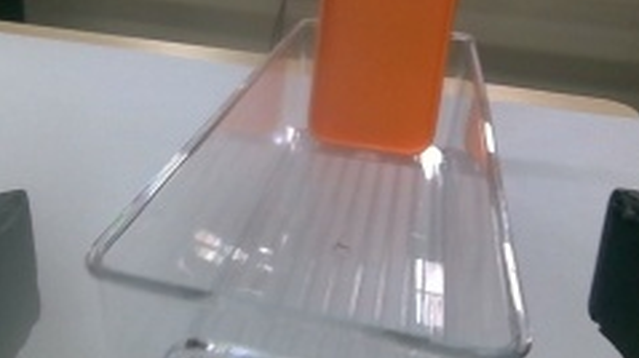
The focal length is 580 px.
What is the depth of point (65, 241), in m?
0.266
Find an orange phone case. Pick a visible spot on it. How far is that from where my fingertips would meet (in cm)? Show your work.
Where the fingertips would meet: pixel (307, 204), depth ≈ 11.2 cm
Orange phone case: pixel (386, 9), depth ≈ 32.9 cm
Ahead = object depth − fingertip depth = 32.9 − 11.2 = 21.7 cm
Right of the fingertips ≈ 6.2 cm
Down from the fingertips ≈ -9.8 cm
Total distance = √(ahead² + right² + down²) = √(21.7² + 6.2² + (-9.8)²) = 24.6 cm
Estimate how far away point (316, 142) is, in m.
0.354
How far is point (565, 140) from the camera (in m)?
0.375
